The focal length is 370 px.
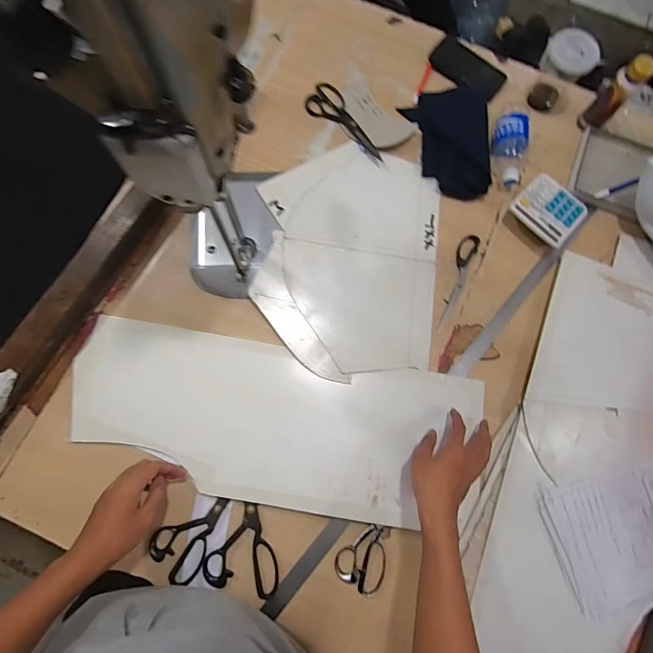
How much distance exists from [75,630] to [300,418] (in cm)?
37.1

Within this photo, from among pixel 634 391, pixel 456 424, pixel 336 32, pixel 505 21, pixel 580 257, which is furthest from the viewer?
pixel 505 21

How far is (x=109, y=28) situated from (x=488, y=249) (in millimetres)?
681

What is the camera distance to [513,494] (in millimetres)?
608

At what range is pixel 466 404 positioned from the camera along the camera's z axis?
64.8cm

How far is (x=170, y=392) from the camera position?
643mm

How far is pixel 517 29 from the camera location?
208.2cm

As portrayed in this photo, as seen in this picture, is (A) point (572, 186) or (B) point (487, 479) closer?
(B) point (487, 479)

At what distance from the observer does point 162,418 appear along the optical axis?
2.066 ft

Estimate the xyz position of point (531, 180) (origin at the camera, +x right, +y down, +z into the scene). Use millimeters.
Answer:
(433, -310, 791)

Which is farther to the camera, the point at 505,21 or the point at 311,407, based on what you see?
the point at 505,21

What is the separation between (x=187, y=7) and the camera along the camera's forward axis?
0.258m

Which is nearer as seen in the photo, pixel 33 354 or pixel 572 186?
pixel 33 354

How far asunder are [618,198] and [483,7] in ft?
5.533

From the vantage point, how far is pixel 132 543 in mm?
478

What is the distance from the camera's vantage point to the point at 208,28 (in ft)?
0.909

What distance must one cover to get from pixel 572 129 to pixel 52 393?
1162 millimetres

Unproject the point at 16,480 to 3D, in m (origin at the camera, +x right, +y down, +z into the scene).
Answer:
(-0.496, 0.246, 0.599)

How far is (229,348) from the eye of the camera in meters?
0.661

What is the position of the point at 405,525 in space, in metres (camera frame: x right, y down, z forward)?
(0.125, 0.315, 0.591)

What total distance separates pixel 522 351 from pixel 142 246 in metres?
0.723

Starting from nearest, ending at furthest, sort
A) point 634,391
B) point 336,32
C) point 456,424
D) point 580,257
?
1. point 456,424
2. point 634,391
3. point 580,257
4. point 336,32

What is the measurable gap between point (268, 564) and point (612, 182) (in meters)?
0.996
